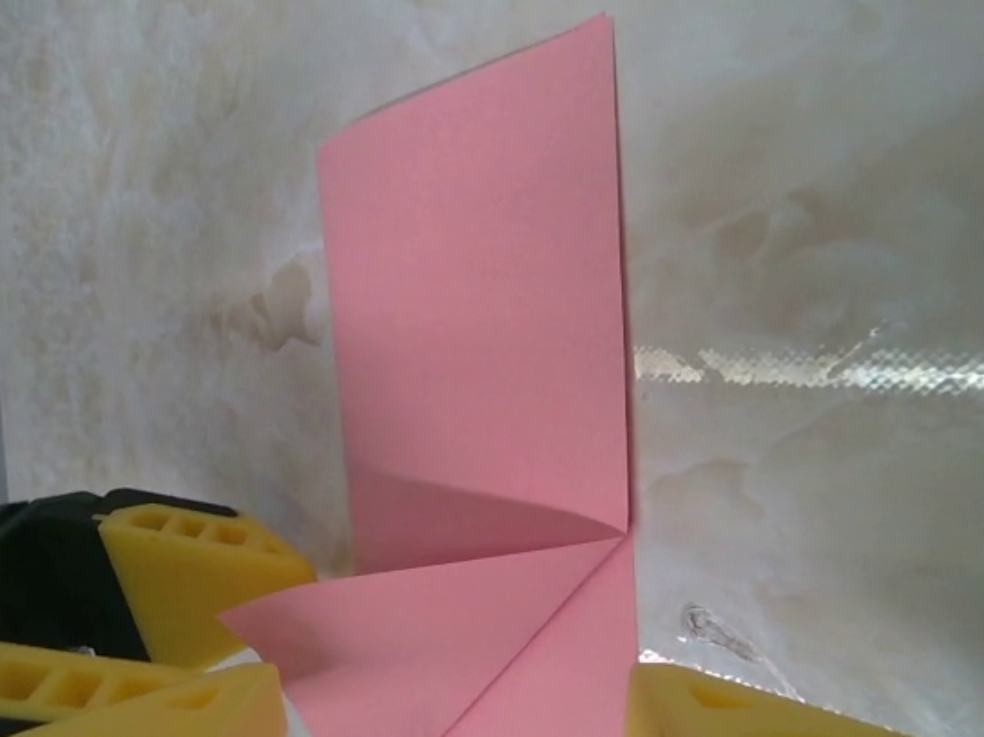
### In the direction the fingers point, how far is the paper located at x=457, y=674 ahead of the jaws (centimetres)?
The paper located at x=457, y=674 is 6.1cm ahead.

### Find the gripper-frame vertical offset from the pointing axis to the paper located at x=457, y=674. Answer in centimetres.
Move the gripper 5.7cm down.

